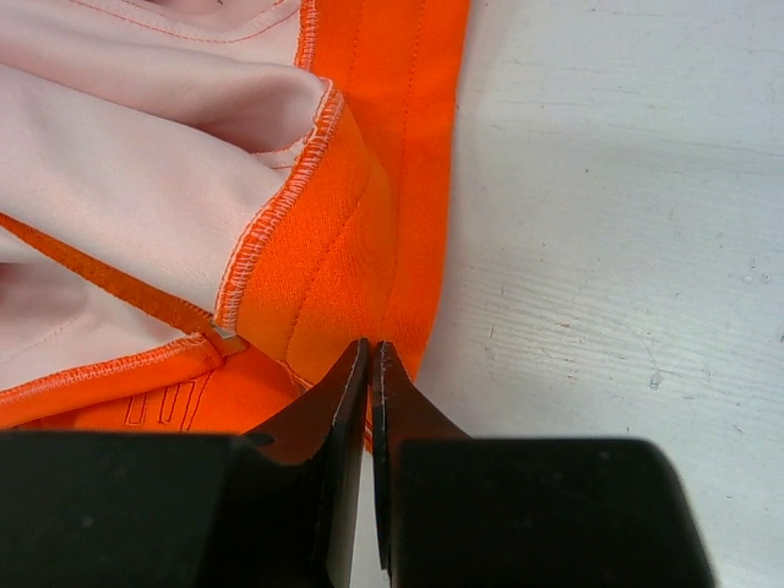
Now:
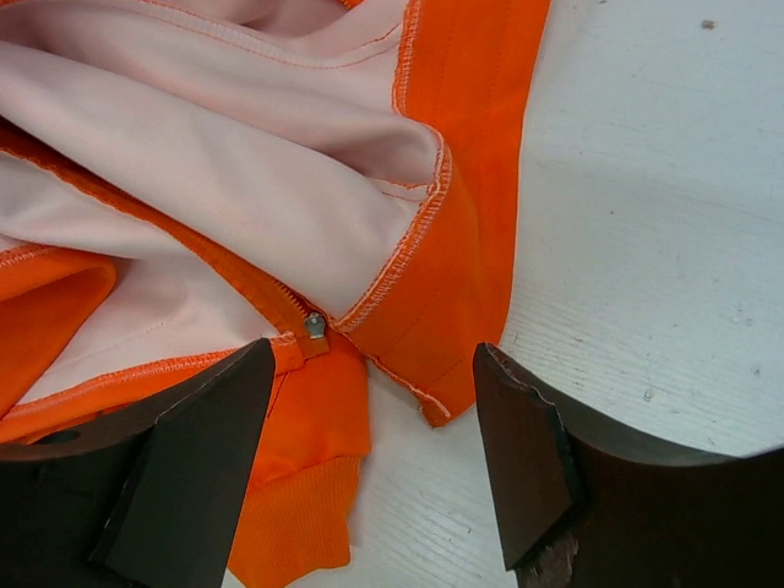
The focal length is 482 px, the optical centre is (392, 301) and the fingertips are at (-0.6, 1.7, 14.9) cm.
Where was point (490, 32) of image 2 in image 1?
out of view
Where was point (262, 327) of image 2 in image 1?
[173, 329]
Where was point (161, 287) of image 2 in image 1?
[56, 290]
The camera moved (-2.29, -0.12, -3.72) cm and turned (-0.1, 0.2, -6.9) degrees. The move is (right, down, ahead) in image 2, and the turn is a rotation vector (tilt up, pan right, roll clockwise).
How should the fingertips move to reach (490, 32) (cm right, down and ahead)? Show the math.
Match in image 1: out of view, so can't triangulate
Depth by eye ≈ 25.7 cm
Right of the camera ≈ 5.3 cm
Down from the camera ≈ -14.5 cm
From the fingertips = (right, down, depth) - fingertips = (5.3, -14.5, 25.7) - (-0.6, 1.7, 14.9) = (5.9, -16.2, 10.8) cm
Between the fingers? no
